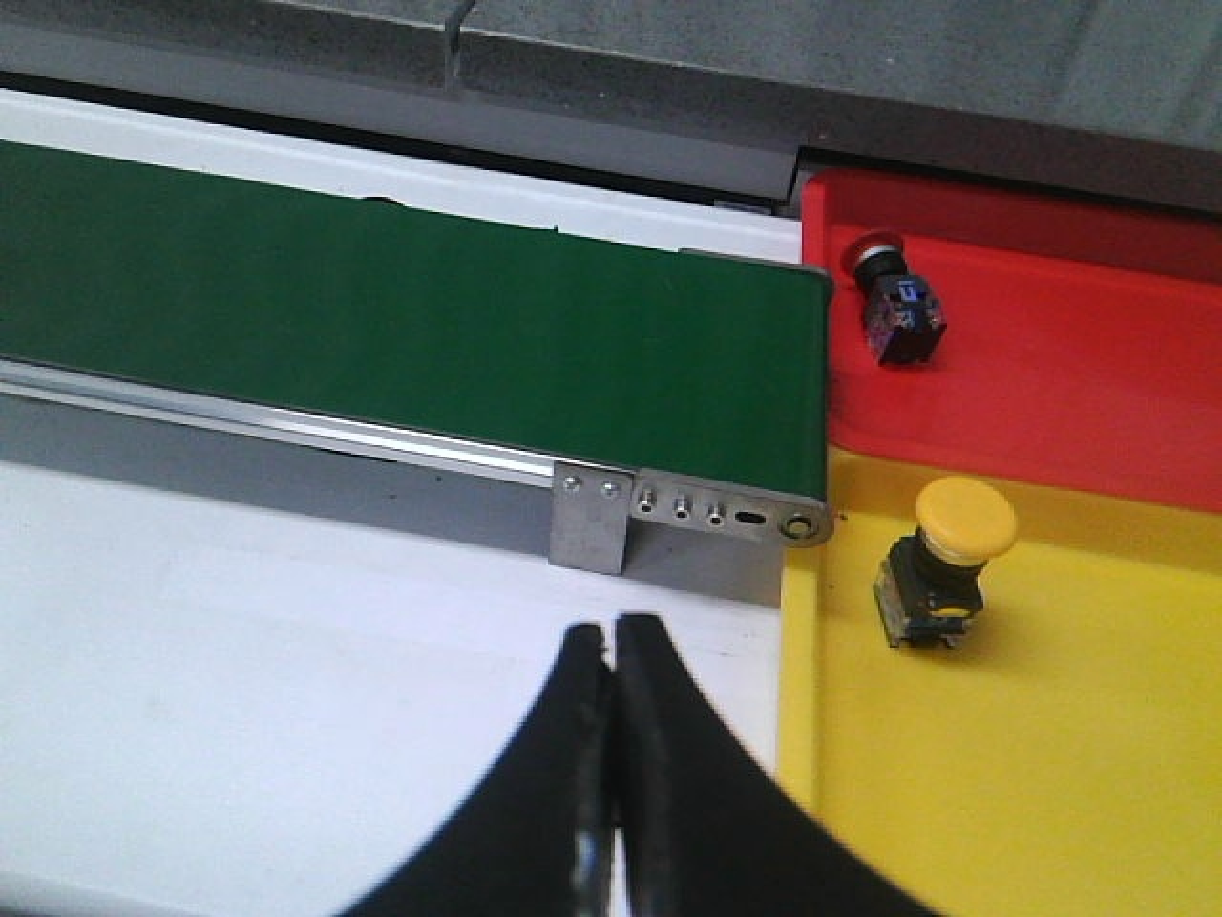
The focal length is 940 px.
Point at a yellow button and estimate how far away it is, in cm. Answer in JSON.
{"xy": [969, 524], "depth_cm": 35.6}
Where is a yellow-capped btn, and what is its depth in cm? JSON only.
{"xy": [927, 591], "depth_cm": 37.9}
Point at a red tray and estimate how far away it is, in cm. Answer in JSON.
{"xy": [1072, 373], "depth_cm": 53.3}
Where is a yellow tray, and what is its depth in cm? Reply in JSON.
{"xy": [1024, 772], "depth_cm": 37.0}
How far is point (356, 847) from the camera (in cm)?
33.9
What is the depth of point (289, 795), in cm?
35.0
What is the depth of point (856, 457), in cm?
44.3
